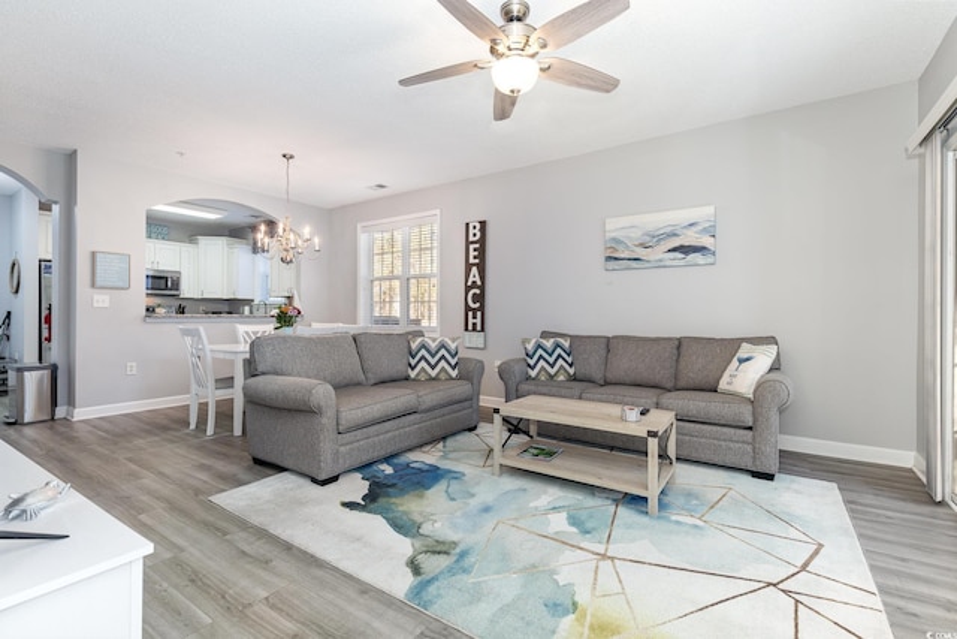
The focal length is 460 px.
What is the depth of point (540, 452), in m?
2.912
